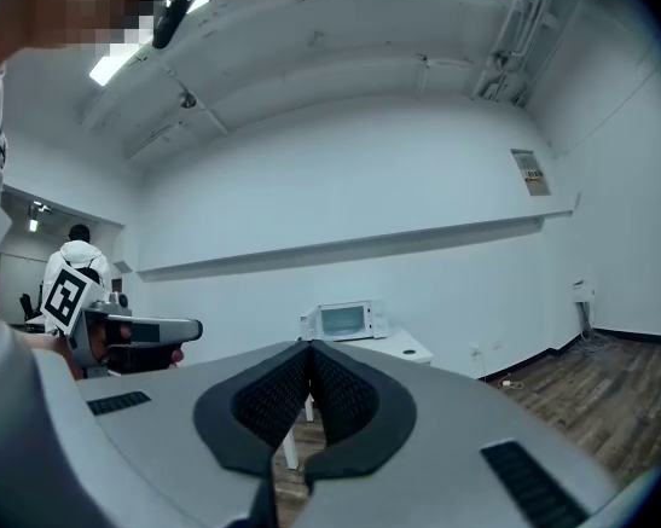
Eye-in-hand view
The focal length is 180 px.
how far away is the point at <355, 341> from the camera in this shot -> roughly 115.9 centimeters
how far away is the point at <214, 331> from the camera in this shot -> roughly 165.8 centimeters
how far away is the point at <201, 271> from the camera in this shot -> roughly 173.5 centimeters
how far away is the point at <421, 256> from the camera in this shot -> roughly 148.0 centimeters
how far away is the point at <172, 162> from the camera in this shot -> roughly 178.9 centimeters
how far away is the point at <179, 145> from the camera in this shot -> roughly 164.9 centimeters
